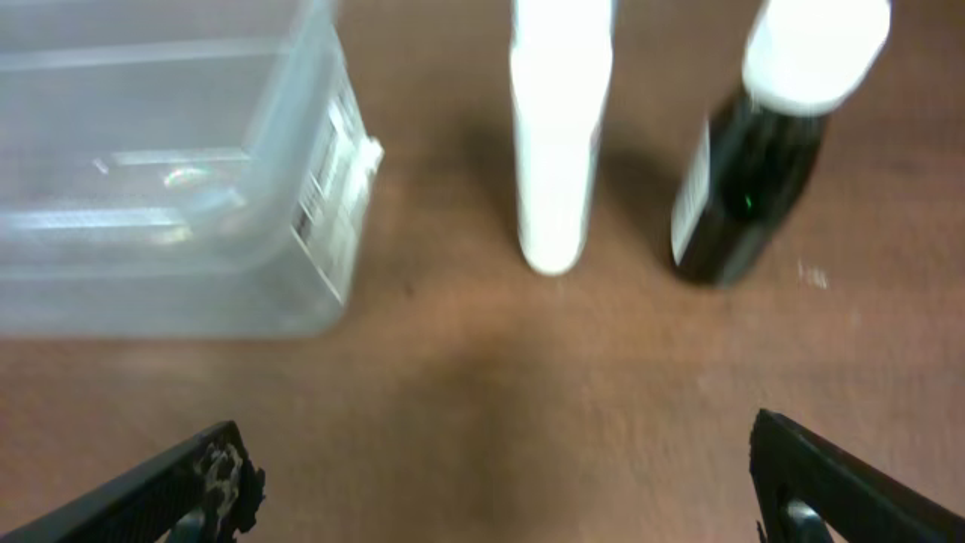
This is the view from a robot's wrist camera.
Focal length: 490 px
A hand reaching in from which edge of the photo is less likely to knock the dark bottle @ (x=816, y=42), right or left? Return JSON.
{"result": "left"}
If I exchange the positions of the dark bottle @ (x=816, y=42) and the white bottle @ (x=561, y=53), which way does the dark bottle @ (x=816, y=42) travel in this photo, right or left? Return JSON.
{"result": "left"}
